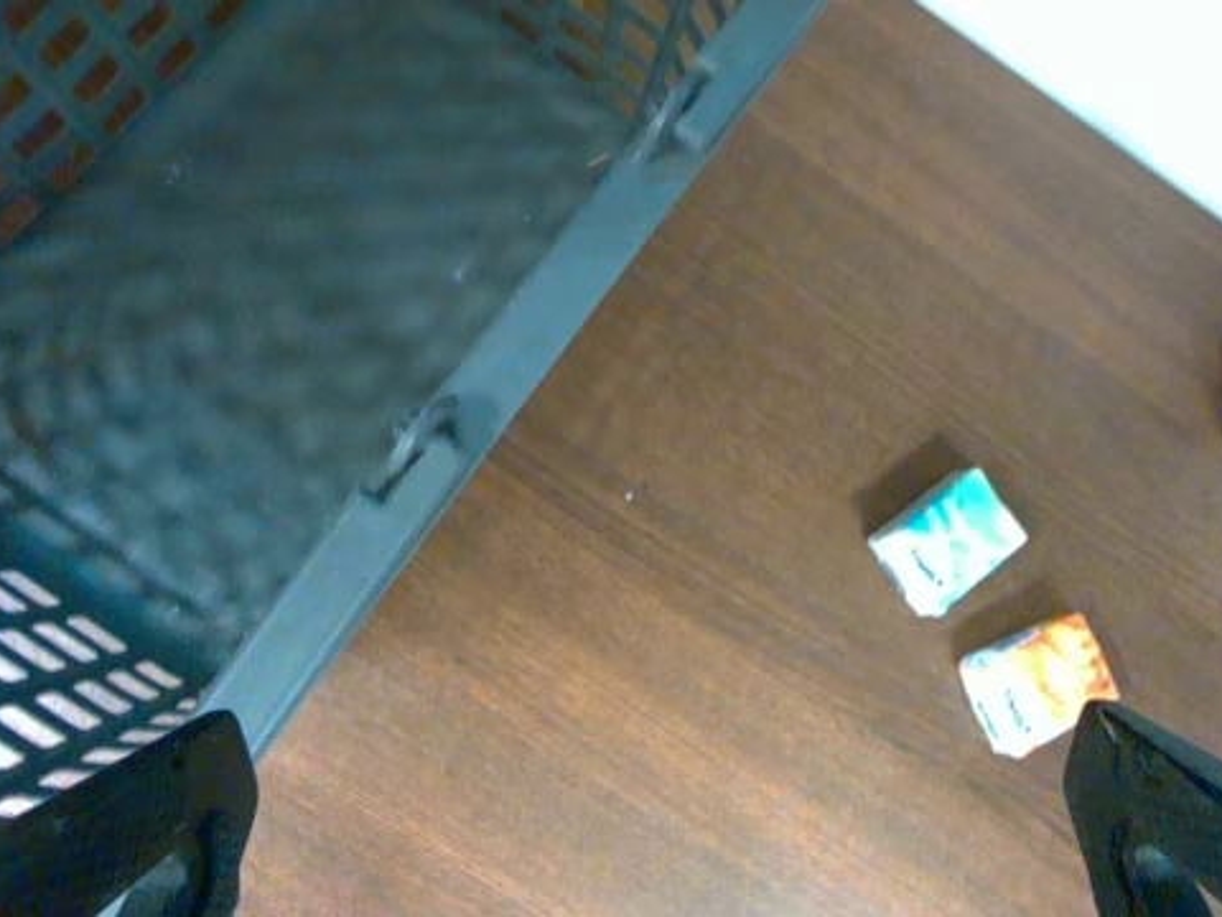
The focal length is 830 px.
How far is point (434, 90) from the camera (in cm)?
45.2
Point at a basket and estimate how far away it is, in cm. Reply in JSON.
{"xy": [187, 398], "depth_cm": 40.6}
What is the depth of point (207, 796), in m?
0.088
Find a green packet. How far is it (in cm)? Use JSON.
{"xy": [955, 533], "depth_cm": 46.1}
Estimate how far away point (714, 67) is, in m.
0.200
